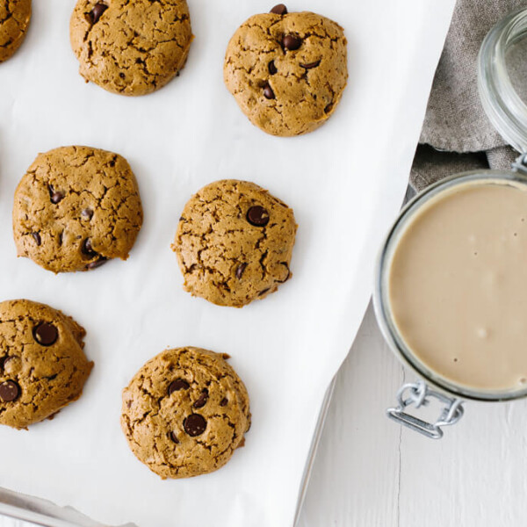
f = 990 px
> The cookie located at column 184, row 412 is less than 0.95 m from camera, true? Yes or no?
yes
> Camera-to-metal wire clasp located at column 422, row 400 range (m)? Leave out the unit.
0.429
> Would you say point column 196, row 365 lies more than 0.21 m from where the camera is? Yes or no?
yes
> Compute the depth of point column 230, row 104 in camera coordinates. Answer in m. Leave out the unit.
0.496
